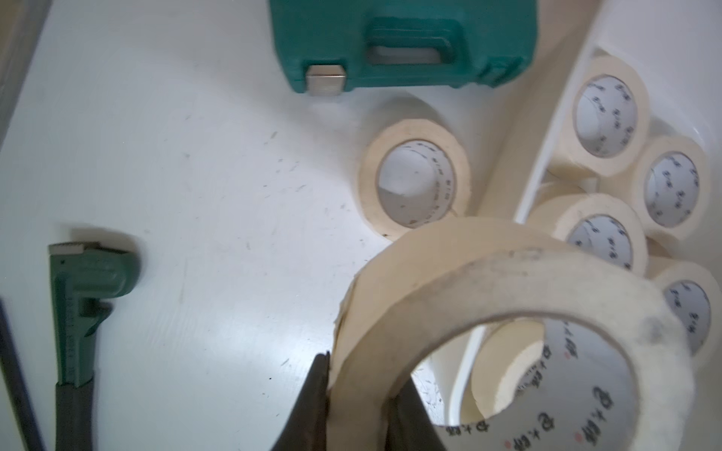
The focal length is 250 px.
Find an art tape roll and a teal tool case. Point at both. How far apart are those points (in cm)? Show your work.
Art tape roll: pixel (414, 174), depth: about 27.7 cm
Teal tool case: pixel (480, 33), depth: about 22.4 cm
Offset in the image plane: about 11.7 cm
Depth offset = 27.7 - 22.4 = 5.3 cm
Total distance = sqrt(offset in the image plane^2 + depth offset^2) = sqrt(11.7^2 + 5.3^2) = 12.8 cm
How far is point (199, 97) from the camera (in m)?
0.238
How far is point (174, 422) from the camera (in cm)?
25.2
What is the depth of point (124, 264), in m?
0.219
